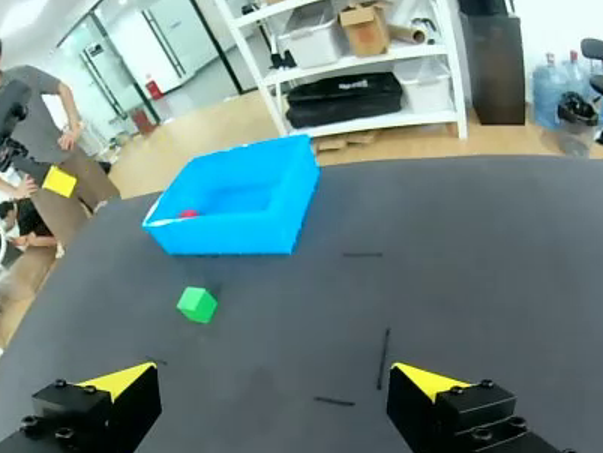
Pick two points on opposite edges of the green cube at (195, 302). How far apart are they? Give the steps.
Physical span: about 4.5 cm
Opposite edges: (180, 294), (213, 313)
Span in the image = sqrt((213 - 180)^2 + (313 - 294)^2) = 38 px
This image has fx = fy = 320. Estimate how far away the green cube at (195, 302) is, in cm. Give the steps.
Distance from the camera = focal length * physical span / span in the image = 320 * 4.5 / 38 = 37.9 cm
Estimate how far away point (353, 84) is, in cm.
171.5
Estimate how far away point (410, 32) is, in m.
1.23
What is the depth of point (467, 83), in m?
1.57
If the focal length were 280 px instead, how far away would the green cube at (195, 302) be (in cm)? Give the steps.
Distance from the camera = focal length * physical span / span in the image = 280 * 4.5 / 38 = 33.2 cm
